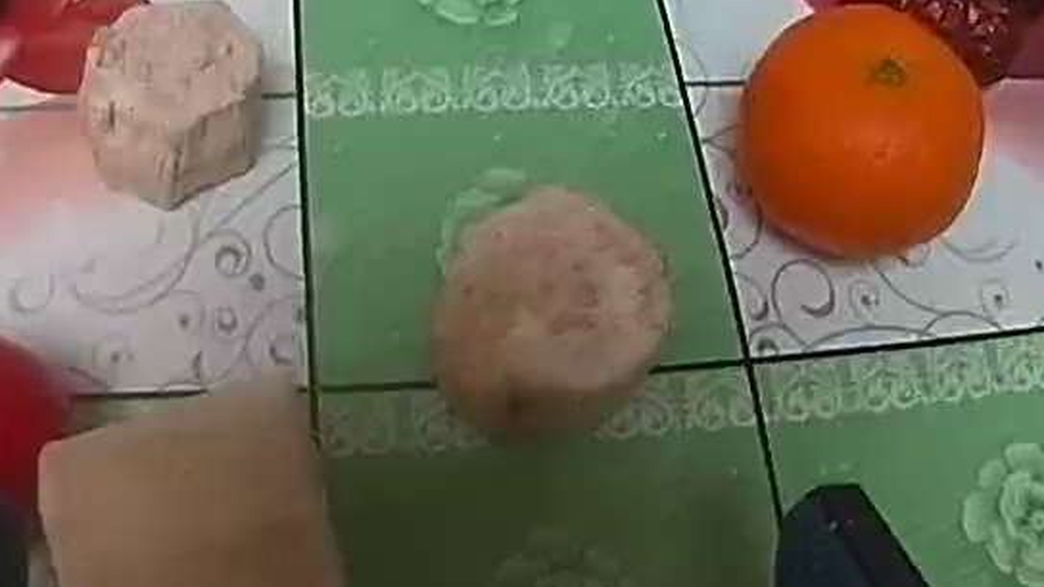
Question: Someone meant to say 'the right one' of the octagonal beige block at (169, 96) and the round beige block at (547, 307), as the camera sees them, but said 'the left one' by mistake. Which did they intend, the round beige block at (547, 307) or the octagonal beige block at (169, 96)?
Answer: the round beige block

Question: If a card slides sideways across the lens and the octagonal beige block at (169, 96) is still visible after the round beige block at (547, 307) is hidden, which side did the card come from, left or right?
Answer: right

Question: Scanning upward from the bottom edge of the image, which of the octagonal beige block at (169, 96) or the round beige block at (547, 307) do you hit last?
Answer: the octagonal beige block

